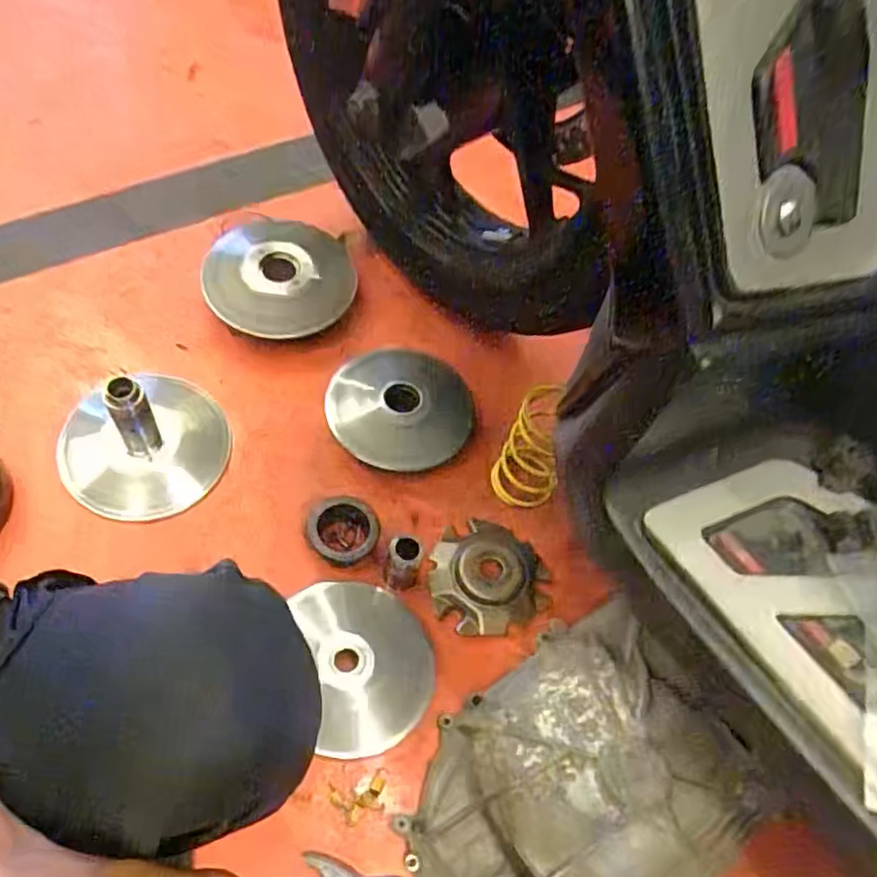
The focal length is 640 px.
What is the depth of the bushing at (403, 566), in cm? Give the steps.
Edges: (408, 535), (398, 591)
Real span ≈ 5.3 cm
Apparent span = sqrt((408 - 398)^2 + (591 - 535)^2) = 57 px
Distance from the camera = focal length * real span / apparent span = 640 * 5.3 / 57 = 59.5 cm
